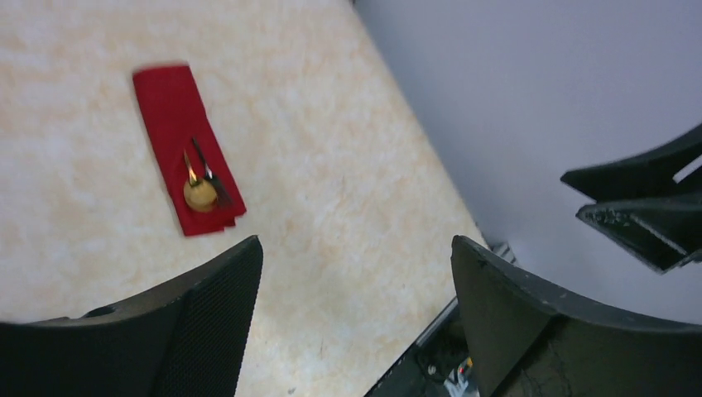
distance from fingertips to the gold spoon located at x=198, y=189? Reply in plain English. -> I estimate 0.382 meters.
